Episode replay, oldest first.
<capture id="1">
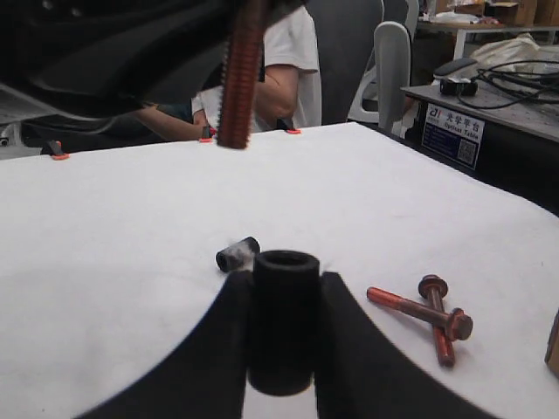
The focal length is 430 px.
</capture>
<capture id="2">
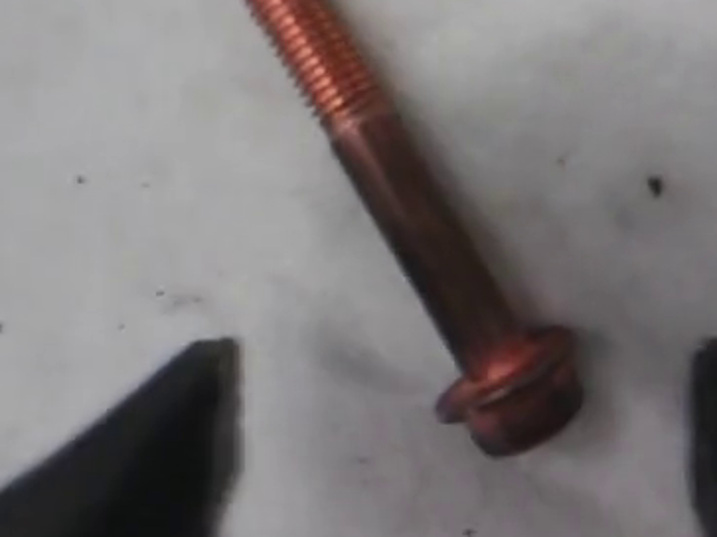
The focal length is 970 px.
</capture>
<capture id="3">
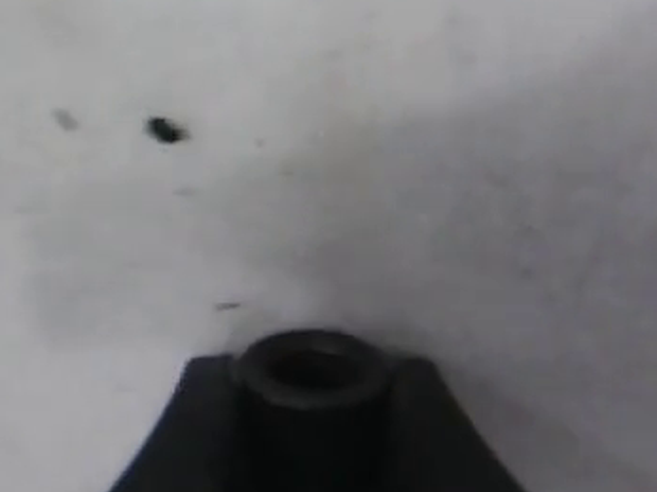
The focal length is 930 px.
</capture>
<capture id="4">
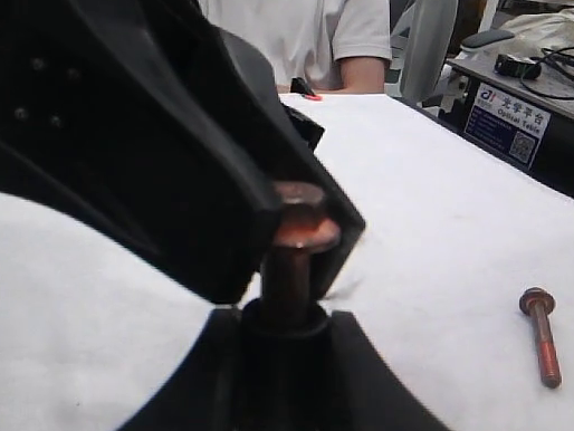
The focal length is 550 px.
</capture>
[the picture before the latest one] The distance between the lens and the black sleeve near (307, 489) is 108 mm.
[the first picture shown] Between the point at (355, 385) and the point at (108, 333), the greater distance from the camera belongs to the point at (108, 333).
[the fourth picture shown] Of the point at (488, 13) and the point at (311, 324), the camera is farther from the point at (488, 13).
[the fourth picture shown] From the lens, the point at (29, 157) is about 109 mm away.
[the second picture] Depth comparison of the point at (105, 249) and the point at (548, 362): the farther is the point at (105, 249).
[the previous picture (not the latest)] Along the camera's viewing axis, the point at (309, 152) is 116 mm out.
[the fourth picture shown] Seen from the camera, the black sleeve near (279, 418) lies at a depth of 100 mm.
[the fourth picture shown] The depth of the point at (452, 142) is 618 mm.
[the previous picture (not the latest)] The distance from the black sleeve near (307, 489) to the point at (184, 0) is 59 mm.
